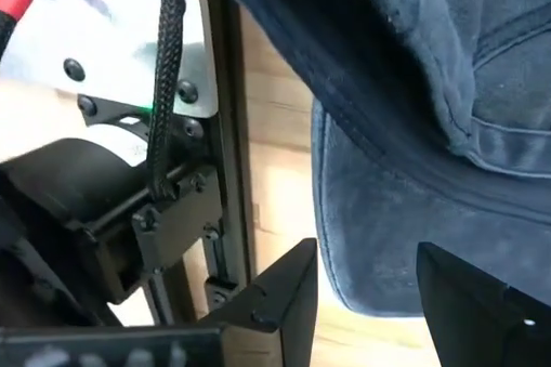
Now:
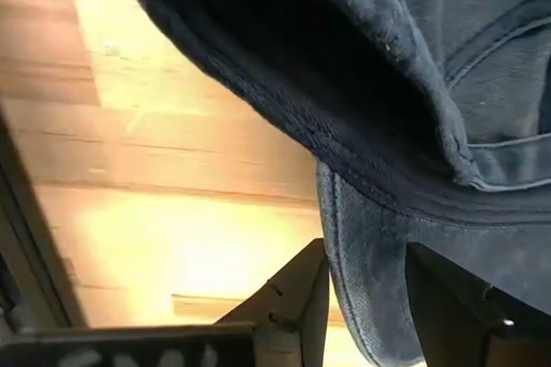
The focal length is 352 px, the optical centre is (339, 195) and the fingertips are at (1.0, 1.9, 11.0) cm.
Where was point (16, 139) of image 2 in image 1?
[247, 105]
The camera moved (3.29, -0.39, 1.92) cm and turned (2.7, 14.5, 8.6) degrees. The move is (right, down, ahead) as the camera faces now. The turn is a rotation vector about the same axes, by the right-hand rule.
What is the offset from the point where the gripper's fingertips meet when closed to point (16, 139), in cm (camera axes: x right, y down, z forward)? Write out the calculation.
In image 1: (247, 105)
Lens distortion: small
With the camera's turn undone = (247, 105) rotated by (-2.7, -14.5, -8.6) degrees = (132, 137)
Disparity in x = 132 - 16 = 116 px
Pixels from centre = 132 - 339 = -207 px
Depth = (focal length * move right - pixels from centre * move ahead) / disparity = (352 * 3.29 - (-207) * 1.92) / 116 = (1158.08 - (-397.44)) / 116 = 1555.52 / 116 = 13.4 cm
Right of the camera ≈ -12.5 cm
Down from the camera ≈ -2.2 cm
From the fingertips = (right, down, depth) - fingertips = (-12.5, -2.2, 13.4) - (1.0, 1.9, 11.0) = (-13.5, -4.1, 2.4) cm
Between the fingers? no
